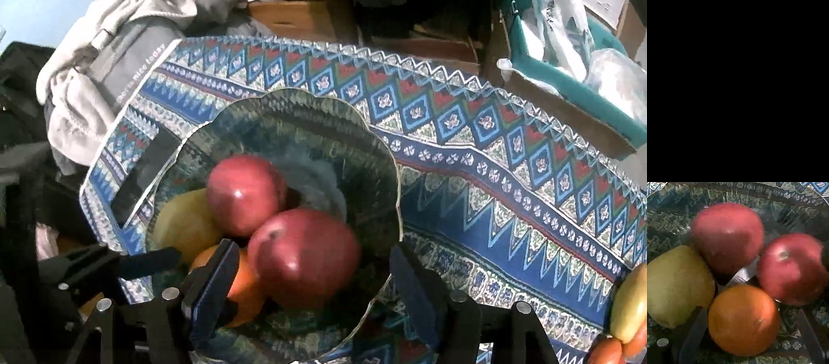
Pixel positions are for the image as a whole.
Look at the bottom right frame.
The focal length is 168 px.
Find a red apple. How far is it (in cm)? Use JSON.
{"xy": [727, 237], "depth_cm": 13.5}
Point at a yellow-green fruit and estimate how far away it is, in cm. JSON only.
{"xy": [676, 283], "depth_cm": 12.1}
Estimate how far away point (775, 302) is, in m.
0.147
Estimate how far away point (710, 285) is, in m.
0.141
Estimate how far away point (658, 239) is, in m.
0.188
